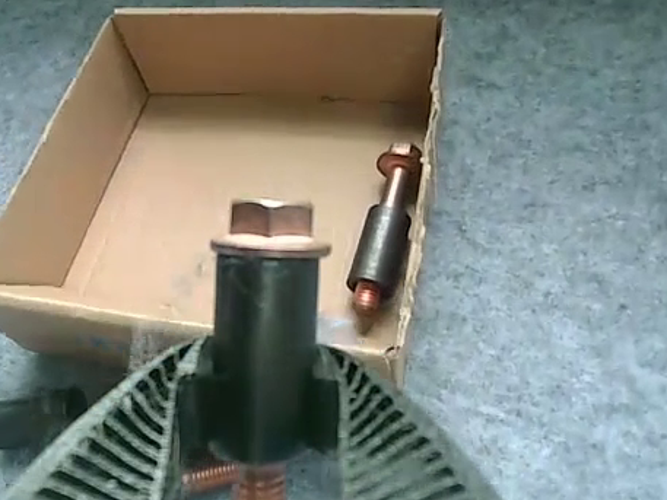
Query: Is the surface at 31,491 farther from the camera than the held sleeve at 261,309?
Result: no
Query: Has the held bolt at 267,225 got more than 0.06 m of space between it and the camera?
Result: yes
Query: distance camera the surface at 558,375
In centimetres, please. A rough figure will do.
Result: 23 cm or so.
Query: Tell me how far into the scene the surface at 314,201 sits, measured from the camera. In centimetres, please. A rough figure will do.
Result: That's 29 cm.
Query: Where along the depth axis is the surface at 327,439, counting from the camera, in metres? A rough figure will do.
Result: Looks like 0.11 m.
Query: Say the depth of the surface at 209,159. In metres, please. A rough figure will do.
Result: The surface at 209,159 sits about 0.31 m away.
